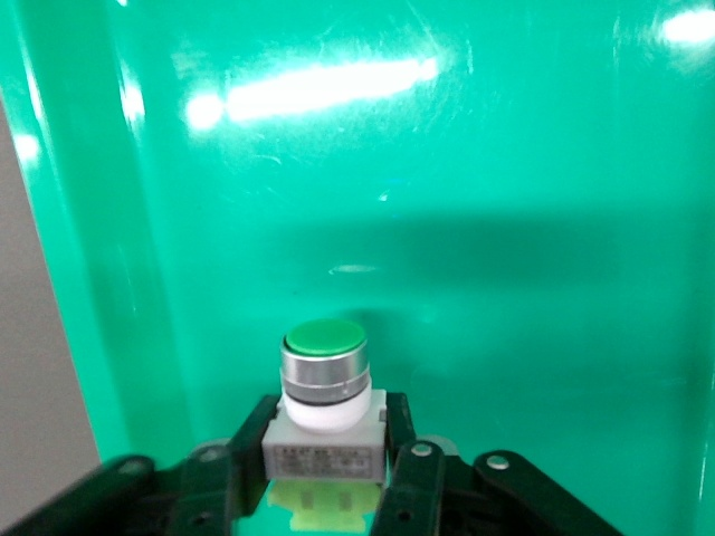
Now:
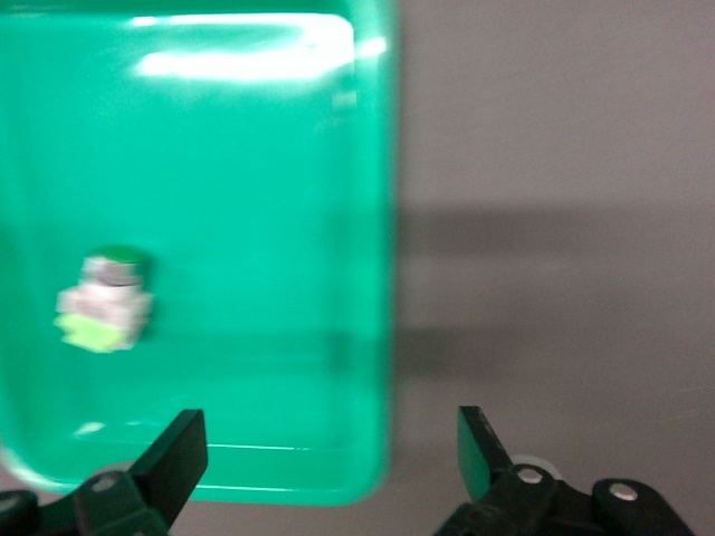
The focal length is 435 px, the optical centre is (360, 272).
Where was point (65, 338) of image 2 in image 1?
hidden
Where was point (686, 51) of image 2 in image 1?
out of view
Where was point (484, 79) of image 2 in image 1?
out of view
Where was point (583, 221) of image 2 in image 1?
out of view
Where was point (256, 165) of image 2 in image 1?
[567, 144]
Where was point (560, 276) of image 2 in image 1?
out of view
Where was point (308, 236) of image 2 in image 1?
[652, 255]
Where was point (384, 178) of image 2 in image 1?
out of view
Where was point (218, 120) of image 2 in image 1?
[506, 72]
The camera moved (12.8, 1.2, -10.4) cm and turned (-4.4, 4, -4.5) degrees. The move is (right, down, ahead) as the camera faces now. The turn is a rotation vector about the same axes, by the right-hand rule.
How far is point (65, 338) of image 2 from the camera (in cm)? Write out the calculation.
In image 1: hidden, so can't triangulate
Depth by eye ≈ 30.2 cm
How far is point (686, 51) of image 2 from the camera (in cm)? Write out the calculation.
In image 1: out of view, so can't triangulate
Depth by eye ≈ 22.7 cm
